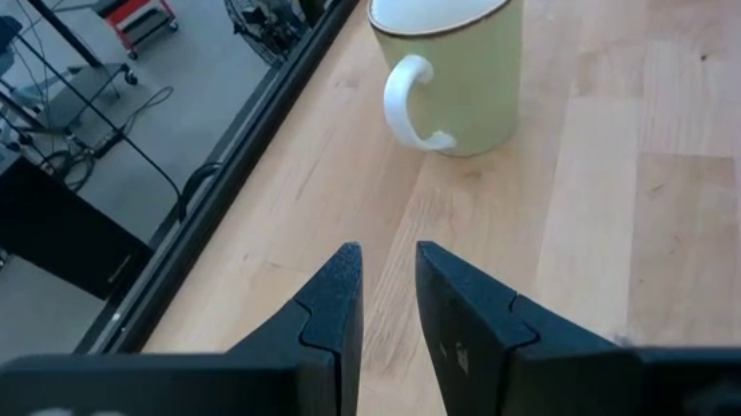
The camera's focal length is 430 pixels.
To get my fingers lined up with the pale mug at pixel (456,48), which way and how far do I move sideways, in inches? Should be 2.1 in to the right.
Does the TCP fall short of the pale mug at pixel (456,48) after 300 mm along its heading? no
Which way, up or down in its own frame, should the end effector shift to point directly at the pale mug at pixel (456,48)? You'd move up.
